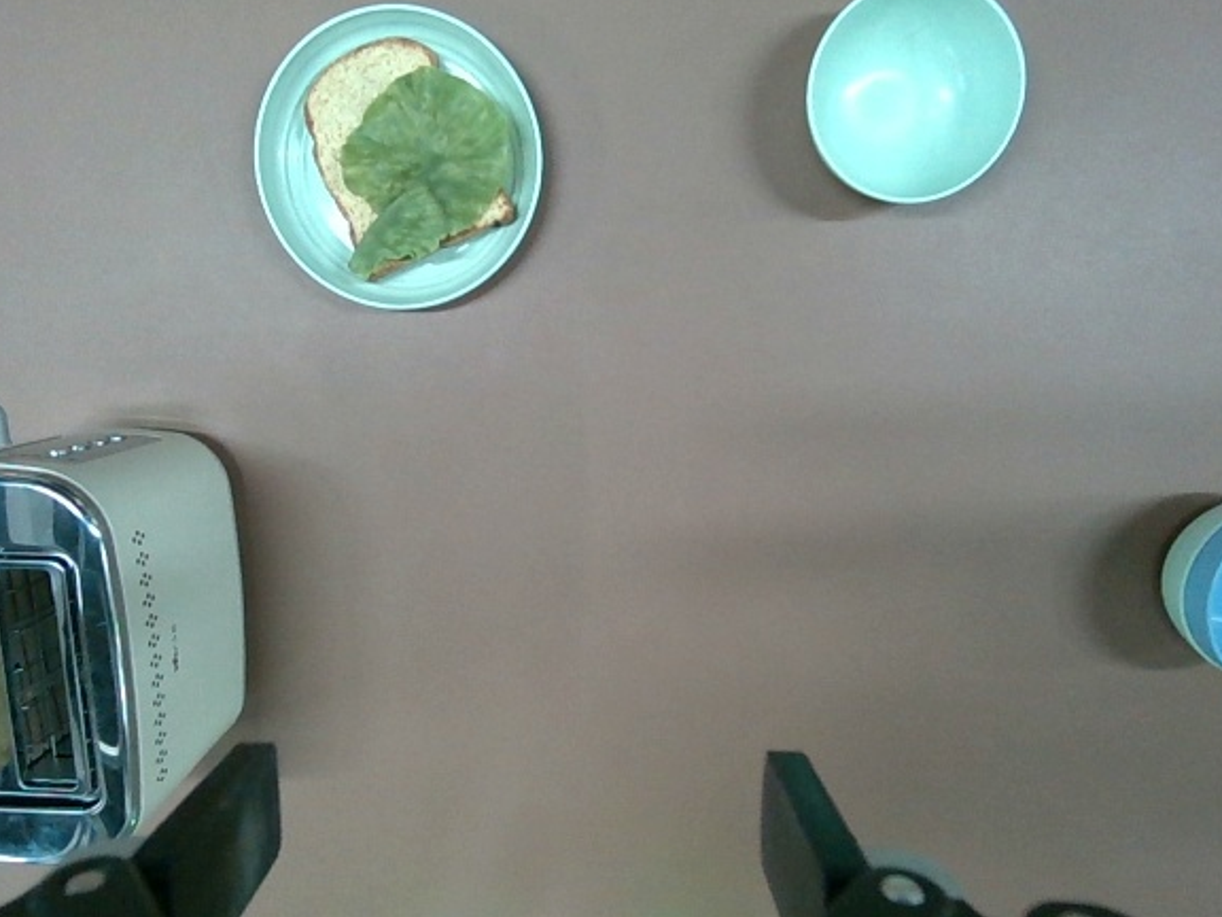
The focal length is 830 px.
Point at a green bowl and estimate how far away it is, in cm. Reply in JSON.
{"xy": [917, 77], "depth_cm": 54.9}
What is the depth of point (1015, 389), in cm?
60.1
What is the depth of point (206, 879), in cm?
12.2
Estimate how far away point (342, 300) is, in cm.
60.6
